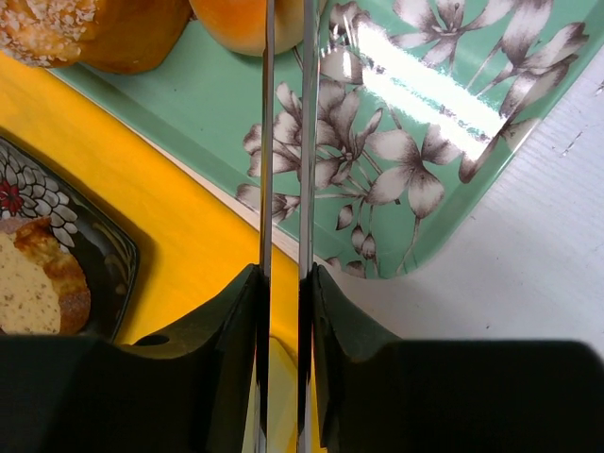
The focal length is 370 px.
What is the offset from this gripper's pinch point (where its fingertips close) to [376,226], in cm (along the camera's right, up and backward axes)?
(5.2, 2.0, -7.8)

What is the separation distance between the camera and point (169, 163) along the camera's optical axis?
0.845 feet

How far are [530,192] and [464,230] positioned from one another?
0.04m

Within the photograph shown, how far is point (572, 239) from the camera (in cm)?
20.2

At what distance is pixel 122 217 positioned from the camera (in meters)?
0.27

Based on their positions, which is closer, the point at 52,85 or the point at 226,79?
the point at 226,79

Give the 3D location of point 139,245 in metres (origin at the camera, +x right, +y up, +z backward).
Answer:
(-0.122, -0.010, -0.276)

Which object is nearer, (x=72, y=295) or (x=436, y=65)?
(x=436, y=65)

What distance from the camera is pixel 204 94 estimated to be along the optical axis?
241 mm

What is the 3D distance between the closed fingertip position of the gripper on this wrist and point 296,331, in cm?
11.5

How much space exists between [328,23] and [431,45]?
59 mm

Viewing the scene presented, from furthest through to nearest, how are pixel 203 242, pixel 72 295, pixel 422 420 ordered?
1. pixel 72 295
2. pixel 203 242
3. pixel 422 420

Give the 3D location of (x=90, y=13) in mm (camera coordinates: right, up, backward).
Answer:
(-99, 102, -171)

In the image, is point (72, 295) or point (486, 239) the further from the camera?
point (72, 295)

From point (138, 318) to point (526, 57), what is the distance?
12.26 inches

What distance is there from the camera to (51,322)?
287 millimetres

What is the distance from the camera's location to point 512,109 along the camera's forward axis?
193 millimetres

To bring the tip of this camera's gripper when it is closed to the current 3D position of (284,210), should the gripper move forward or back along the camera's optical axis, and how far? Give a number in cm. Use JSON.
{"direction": "forward", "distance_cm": 9.2}

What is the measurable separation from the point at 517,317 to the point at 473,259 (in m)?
0.04

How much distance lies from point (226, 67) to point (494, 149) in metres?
0.17

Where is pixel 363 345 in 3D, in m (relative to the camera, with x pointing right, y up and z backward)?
(0.012, -0.022, -0.072)

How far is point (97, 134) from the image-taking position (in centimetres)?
26.5

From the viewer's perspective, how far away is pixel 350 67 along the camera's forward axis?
0.695 ft

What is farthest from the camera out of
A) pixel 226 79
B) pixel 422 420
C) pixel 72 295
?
pixel 72 295

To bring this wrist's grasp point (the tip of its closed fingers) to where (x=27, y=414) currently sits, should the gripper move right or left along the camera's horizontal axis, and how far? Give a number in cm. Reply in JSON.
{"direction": "left", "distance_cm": 1.6}

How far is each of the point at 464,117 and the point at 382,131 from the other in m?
0.04

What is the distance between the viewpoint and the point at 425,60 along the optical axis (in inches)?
7.88
